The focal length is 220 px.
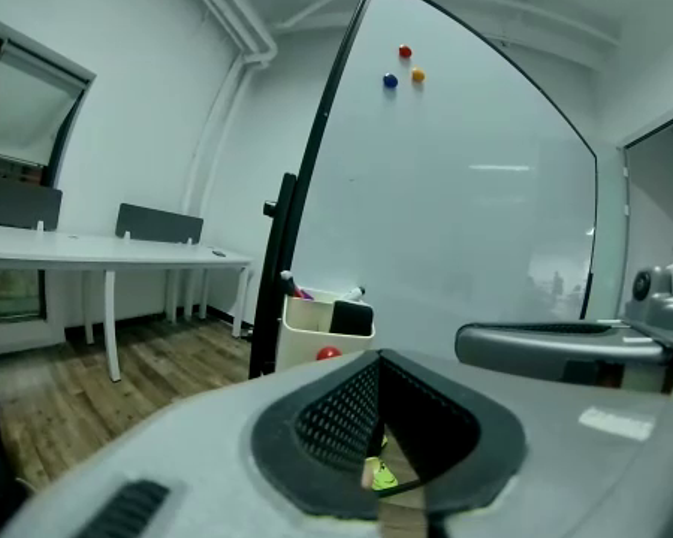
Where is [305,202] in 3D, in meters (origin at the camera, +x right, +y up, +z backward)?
(-0.049, 0.103, -0.342)

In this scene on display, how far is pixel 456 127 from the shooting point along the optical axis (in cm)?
37.3

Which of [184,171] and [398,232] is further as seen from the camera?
[184,171]

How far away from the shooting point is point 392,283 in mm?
391

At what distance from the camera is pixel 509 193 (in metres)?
0.431

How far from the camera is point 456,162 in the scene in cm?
38.5

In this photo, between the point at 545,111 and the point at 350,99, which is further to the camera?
the point at 545,111

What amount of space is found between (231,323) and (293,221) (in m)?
2.267

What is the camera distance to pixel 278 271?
345 millimetres

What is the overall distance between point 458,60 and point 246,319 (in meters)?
2.352

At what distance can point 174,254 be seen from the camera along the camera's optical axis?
1.437 meters

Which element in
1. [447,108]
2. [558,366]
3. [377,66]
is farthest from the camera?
[447,108]

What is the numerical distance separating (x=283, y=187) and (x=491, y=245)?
0.452m

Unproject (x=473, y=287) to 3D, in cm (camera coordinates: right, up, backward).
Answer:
(29.8, -4.7, -44.1)

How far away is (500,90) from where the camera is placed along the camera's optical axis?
38.4 centimetres

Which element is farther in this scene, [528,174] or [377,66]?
[528,174]

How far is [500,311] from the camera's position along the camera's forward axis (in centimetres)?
47.8

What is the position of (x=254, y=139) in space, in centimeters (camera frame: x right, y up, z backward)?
(-83.5, 124.0, -197.7)

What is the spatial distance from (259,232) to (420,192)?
6.132 ft

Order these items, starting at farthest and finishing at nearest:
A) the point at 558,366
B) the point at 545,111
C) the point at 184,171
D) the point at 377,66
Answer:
the point at 184,171 → the point at 545,111 → the point at 377,66 → the point at 558,366

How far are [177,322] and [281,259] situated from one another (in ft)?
7.536

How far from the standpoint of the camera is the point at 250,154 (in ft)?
6.556

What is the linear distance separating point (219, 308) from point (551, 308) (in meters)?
2.597
